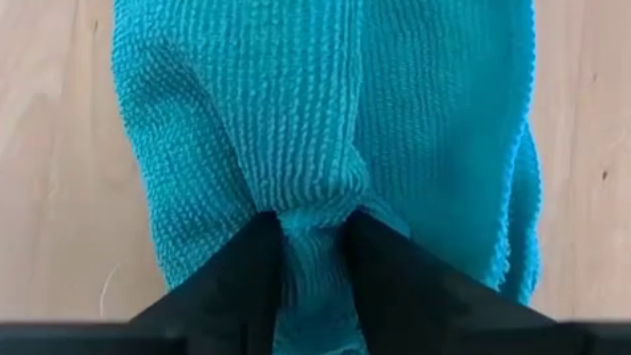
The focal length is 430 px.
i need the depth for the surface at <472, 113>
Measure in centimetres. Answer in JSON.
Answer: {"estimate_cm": 11.5}
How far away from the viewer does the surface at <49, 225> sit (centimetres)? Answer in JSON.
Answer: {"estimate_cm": 9.8}
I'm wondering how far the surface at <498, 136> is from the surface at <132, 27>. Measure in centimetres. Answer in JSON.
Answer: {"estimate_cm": 9.5}
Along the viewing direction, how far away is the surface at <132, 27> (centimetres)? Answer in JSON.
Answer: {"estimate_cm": 10.0}
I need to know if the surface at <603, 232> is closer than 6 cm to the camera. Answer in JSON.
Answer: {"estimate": false}
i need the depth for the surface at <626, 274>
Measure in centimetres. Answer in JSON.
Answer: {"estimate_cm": 12.0}
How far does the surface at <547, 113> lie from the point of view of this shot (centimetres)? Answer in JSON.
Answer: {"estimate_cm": 11.7}
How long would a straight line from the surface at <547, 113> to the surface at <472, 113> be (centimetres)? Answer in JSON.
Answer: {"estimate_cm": 2.0}
